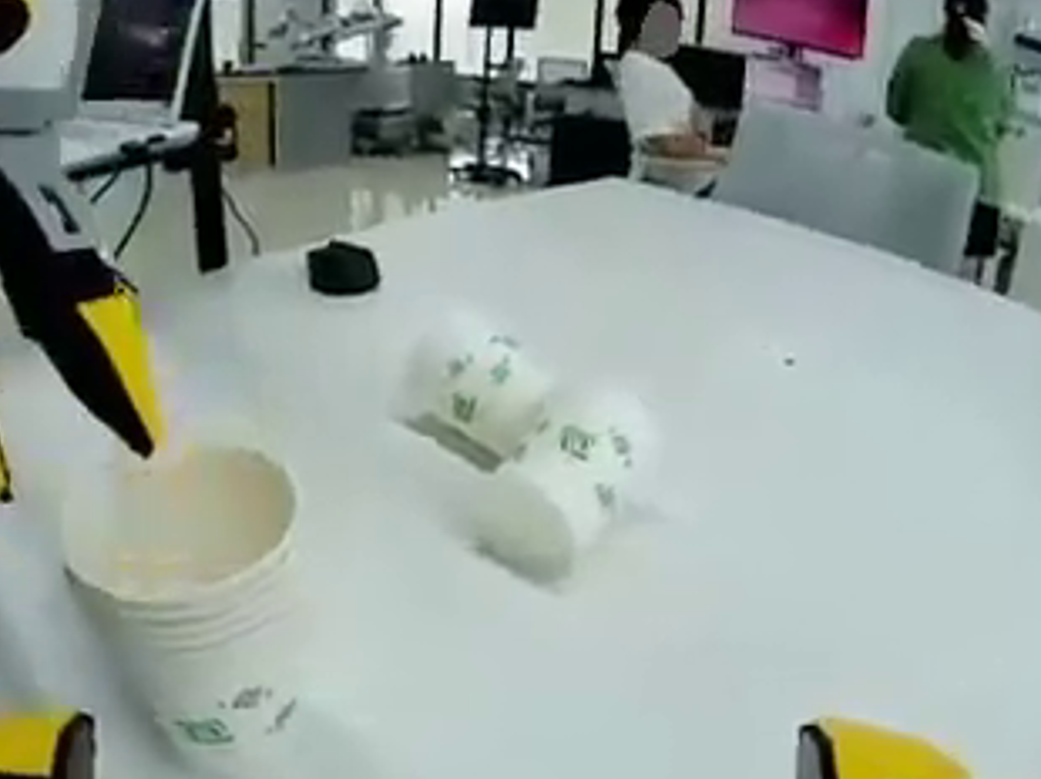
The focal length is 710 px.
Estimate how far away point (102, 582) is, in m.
0.171
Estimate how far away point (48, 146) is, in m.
0.214
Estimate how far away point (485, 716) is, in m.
0.247
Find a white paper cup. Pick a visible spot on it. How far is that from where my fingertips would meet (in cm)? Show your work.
Where the fingertips would meet: pixel (496, 678), depth ≈ 12.8 cm
White paper cup: pixel (589, 454), depth ≈ 30.9 cm
Forward = object depth - fingertip depth = 30.9 - 12.8 = 18.1 cm
Right of the fingertips ≈ 5.6 cm
Down from the fingertips ≈ -2.6 cm
Straight-line distance = √(forward² + right² + down²) = √(18.1² + 5.6² + (-2.6)²) = 19.1 cm
